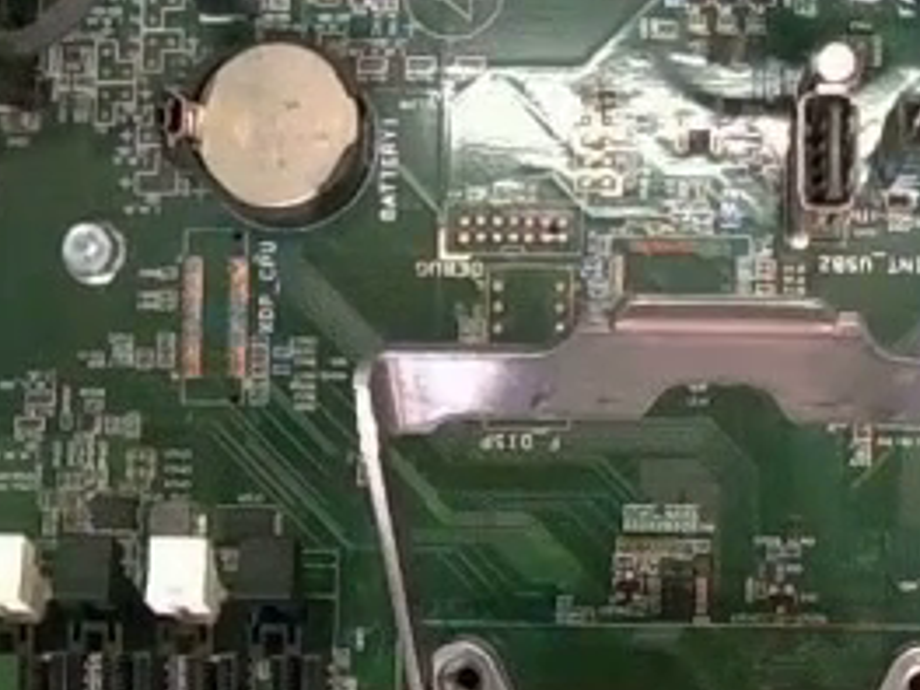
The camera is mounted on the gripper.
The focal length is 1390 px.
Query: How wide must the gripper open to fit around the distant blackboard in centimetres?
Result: distant blackboard not found
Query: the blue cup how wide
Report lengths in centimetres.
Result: blue cup not visible
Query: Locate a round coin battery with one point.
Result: (x=278, y=131)
